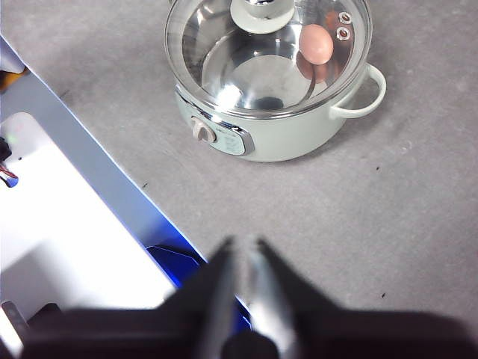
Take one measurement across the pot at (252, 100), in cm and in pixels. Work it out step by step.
Actual span: about 23.5 cm
Edges: (176, 80), (385, 80)
Span in the image = 385 - 176 = 209 px
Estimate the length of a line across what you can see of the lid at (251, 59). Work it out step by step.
Actual span: about 22.5 cm
Edges: (169, 59), (365, 59)
Span in the image = 365 - 169 = 196 px
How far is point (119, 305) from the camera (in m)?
0.425
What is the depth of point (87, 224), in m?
0.470
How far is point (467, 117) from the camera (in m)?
0.480
